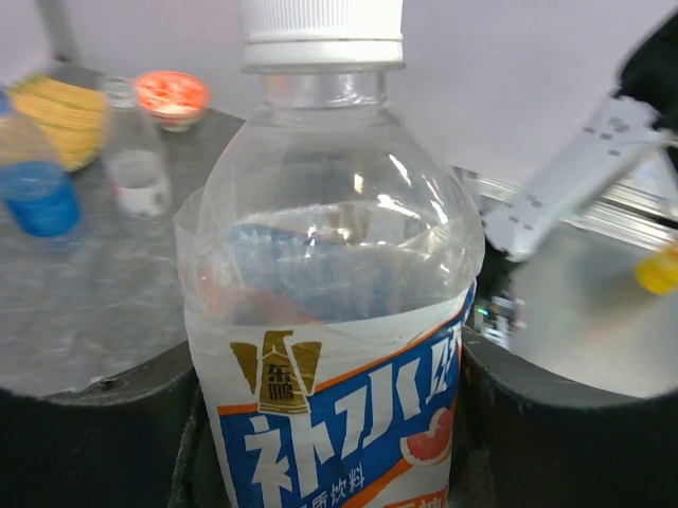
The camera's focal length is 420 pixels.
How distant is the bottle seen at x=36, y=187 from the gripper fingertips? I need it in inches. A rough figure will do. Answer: 17
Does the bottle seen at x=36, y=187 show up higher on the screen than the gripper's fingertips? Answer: yes
